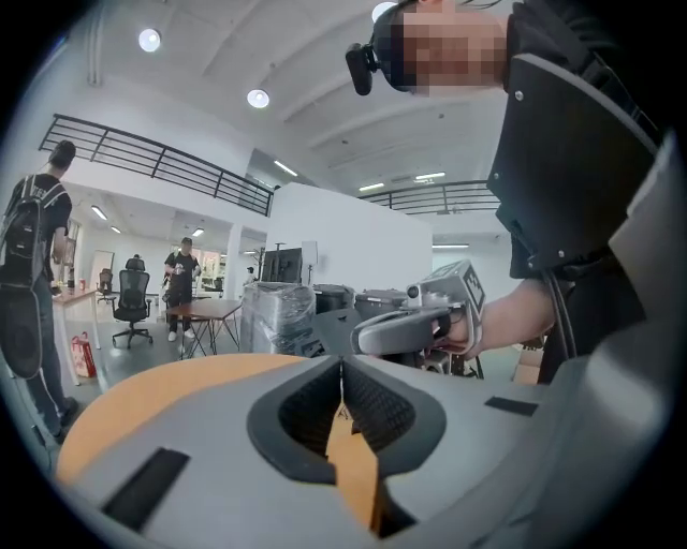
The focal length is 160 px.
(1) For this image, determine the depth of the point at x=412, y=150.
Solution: Approx. 600.2 centimeters
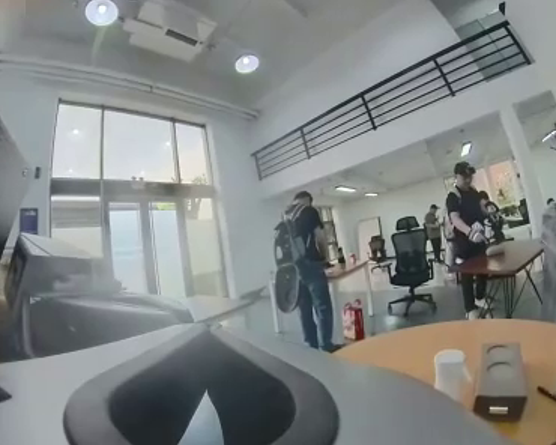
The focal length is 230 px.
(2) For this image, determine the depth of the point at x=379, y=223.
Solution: Approx. 973.1 centimeters
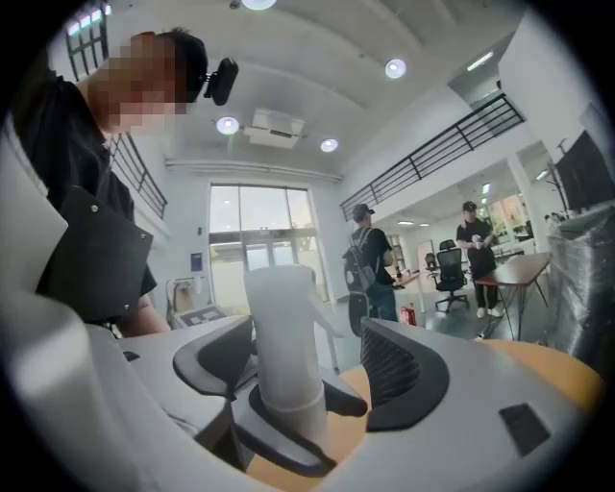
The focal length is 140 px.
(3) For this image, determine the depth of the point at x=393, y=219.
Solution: Approx. 588.8 centimeters
